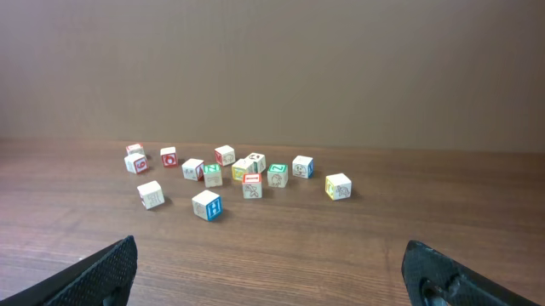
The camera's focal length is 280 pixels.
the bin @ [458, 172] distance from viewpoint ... Not in view
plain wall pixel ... [272, 68]
